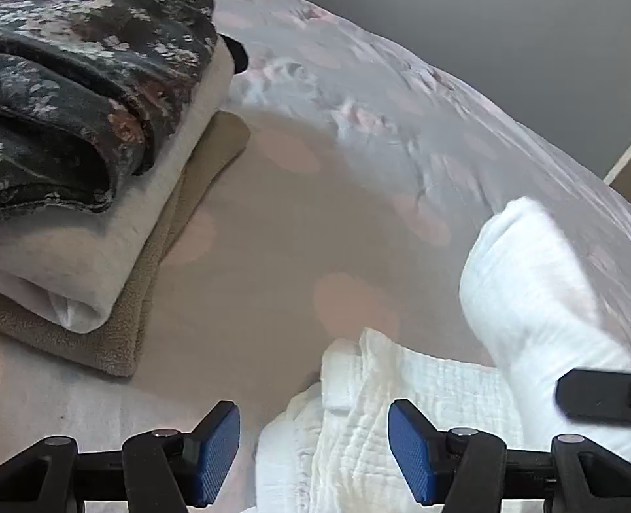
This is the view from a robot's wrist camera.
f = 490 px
**Could you estimate how far the bed at (367, 165) is from the camera? Reply in plain English.**
The bed at (367, 165) sits 52.8 cm from the camera.

**Could you estimate how far the surface at (221, 455) is from the camera? Reply in plain English.**
The surface at (221, 455) sits 11.0 cm from the camera.

**Could you estimate how far the surface at (358, 81) is from the camera? Reply in plain English.**
The surface at (358, 81) sits 73.5 cm from the camera.

**Could you estimate how far the surface at (204, 53) is from the camera? Reply in plain English.**
The surface at (204, 53) sits 32.0 cm from the camera.

**Could you estimate how far the surface at (201, 260) is from the camera? Reply in plain English.**
The surface at (201, 260) sits 32.6 cm from the camera.

**Could you estimate how far the surface at (310, 467) is from the camera? Reply in plain English.**
The surface at (310, 467) sits 23.2 cm from the camera.

**Can you tell me which is farther away, the surface at (153, 300) or the surface at (62, 453)? Reply in plain English.**
Of the surface at (153, 300) and the surface at (62, 453), the more distant from the viewpoint is the surface at (153, 300).

